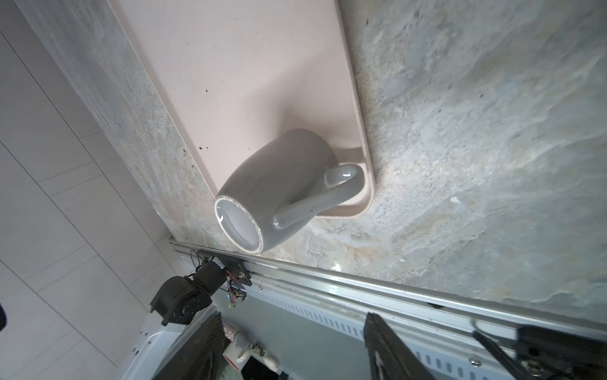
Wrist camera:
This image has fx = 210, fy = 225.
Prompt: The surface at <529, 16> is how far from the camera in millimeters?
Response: 106mm

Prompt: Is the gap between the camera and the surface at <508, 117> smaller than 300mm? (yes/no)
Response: Yes

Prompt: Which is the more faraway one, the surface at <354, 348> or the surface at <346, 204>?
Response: The surface at <354, 348>

